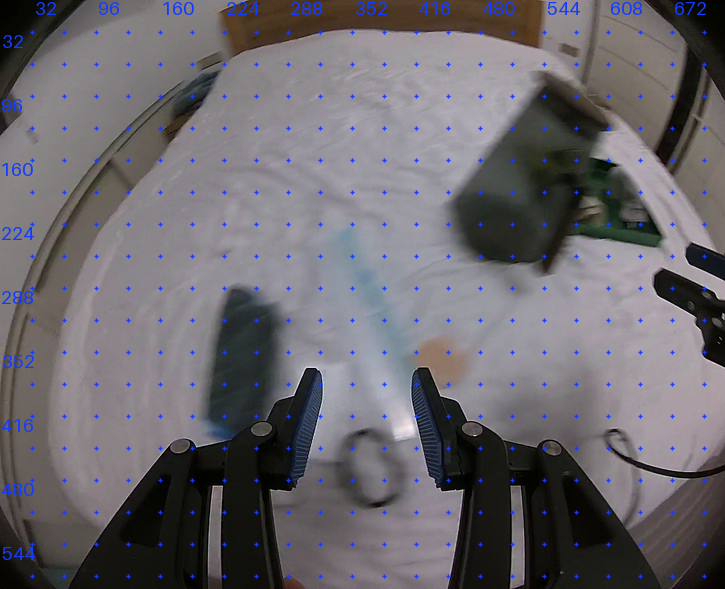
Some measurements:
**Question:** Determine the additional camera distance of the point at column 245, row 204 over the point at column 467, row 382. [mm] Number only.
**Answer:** 129

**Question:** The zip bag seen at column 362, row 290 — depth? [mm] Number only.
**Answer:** 302

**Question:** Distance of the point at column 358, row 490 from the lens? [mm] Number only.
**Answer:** 228

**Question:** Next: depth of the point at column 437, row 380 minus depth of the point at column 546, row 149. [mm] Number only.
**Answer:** 80

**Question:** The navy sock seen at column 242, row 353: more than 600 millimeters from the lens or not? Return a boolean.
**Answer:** False

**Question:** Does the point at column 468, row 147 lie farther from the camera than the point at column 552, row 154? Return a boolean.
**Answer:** True

